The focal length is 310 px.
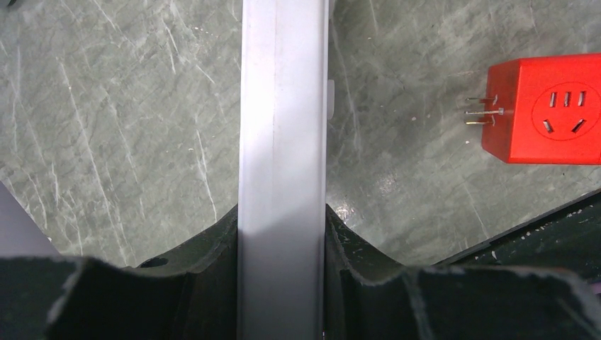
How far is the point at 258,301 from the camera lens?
0.101 metres

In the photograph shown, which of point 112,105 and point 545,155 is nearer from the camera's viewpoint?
point 545,155

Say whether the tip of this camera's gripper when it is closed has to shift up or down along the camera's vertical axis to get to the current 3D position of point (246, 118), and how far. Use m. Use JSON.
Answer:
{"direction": "up", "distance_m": 0.035}

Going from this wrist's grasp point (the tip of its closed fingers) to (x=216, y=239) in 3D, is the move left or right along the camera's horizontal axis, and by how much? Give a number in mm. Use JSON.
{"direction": "left", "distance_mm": 20}

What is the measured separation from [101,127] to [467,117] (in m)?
0.304

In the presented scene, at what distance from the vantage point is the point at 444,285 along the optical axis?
0.033 metres

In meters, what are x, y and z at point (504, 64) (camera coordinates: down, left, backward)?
(-0.067, -0.127, -0.187)

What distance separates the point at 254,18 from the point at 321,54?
2.5cm

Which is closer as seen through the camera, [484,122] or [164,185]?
[484,122]

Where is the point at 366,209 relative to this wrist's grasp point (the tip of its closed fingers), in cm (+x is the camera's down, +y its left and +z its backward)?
(1.4, -6.1, -10.6)

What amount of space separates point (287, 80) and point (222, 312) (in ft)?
0.238

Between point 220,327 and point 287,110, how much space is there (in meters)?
0.067

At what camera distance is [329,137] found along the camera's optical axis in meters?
0.245

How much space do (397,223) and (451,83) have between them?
11.6 centimetres

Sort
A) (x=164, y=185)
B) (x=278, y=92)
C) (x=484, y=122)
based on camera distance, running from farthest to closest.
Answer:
(x=164, y=185) → (x=484, y=122) → (x=278, y=92)

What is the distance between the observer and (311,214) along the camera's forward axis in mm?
100

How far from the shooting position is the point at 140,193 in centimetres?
27.9

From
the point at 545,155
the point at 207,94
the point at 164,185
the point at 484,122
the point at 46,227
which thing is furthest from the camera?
the point at 46,227

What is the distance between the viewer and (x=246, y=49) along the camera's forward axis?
0.099 meters

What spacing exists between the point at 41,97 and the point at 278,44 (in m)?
0.281

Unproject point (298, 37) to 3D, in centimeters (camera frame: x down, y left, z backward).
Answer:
(-4.4, 0.1, -9.9)

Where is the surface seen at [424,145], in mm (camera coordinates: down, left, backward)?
(-20, -97, -237)

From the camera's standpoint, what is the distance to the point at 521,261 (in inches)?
9.71

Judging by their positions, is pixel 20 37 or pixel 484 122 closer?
pixel 484 122

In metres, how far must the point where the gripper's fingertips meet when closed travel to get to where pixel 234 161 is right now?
0.124

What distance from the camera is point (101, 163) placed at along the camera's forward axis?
277 millimetres

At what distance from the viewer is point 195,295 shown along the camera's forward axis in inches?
2.48
